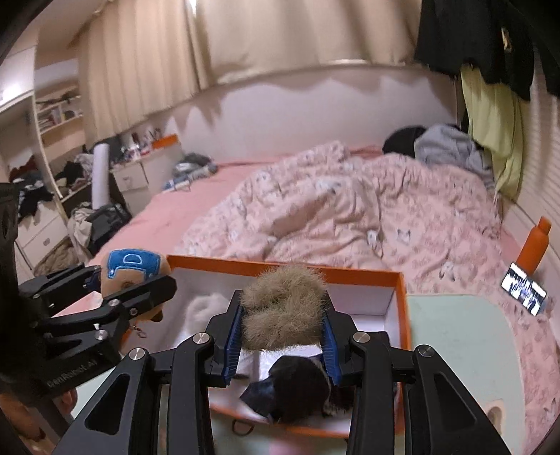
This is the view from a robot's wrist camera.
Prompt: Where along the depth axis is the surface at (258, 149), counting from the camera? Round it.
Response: 136 cm

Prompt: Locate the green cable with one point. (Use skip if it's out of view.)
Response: skip

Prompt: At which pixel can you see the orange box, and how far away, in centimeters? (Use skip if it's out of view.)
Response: (401, 303), 14 cm

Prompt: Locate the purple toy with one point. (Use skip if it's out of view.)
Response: skip

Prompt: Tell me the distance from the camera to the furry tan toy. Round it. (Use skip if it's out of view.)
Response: 9 cm

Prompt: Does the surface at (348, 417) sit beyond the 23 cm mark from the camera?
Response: nope

